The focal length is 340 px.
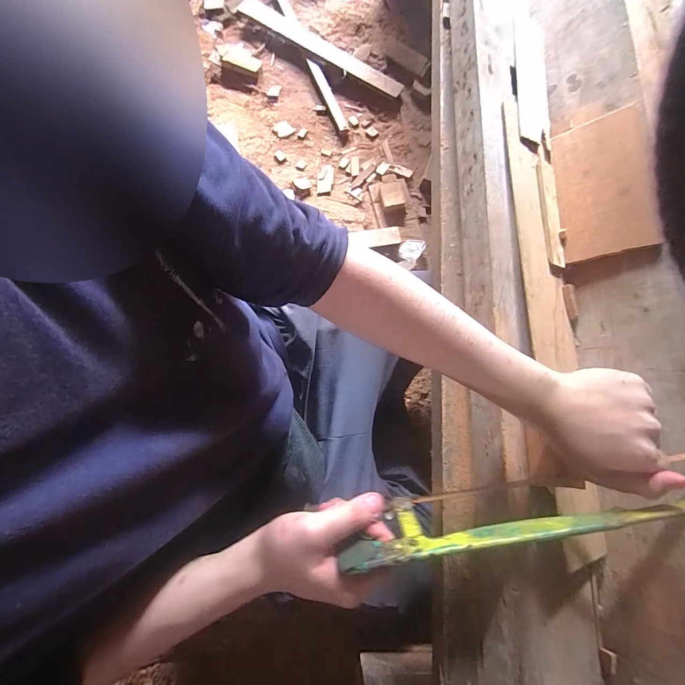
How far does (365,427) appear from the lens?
525 mm

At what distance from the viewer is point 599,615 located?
0.422 metres

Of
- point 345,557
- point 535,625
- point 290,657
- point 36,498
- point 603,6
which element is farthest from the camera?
point 290,657

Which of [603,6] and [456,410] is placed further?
[603,6]

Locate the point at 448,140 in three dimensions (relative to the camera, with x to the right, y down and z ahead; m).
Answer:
(0.168, -0.318, 0.543)

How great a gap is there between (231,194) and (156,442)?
187 mm

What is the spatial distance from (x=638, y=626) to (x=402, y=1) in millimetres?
1387

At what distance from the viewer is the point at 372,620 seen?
25.62 inches

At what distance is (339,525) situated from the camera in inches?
10.80

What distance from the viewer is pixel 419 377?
2.497 feet

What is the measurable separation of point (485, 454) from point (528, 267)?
0.248 metres

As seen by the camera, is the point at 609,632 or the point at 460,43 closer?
the point at 609,632

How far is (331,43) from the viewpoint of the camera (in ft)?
3.144

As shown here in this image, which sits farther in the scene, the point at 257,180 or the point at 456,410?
the point at 456,410

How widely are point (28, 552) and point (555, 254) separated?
60.1cm

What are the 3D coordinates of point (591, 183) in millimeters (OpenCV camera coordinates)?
(348, -223, 481)

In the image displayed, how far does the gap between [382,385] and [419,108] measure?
0.774 m

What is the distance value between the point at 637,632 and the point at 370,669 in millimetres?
346

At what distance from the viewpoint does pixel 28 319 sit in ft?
0.523

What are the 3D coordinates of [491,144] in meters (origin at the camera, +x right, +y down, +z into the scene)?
(0.208, -0.275, 0.481)

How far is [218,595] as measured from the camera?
0.949 feet

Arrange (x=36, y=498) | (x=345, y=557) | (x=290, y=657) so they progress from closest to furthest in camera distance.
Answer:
(x=36, y=498) → (x=345, y=557) → (x=290, y=657)

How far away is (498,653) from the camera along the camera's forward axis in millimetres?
382
